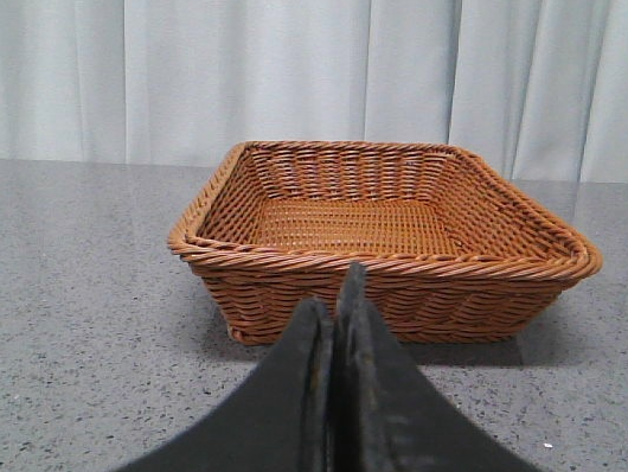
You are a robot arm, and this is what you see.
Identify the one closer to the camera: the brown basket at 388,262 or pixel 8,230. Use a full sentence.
Of the brown basket at 388,262 and pixel 8,230, the lower depth value goes to the brown basket at 388,262.

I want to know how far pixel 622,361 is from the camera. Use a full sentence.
In this image, the depth of pixel 622,361 is roughly 34.1 cm.

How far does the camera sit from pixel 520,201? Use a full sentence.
From the viewpoint of this photo, pixel 520,201 is 42.4 cm away.

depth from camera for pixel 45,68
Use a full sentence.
The camera sees pixel 45,68 at a depth of 75.7 cm.

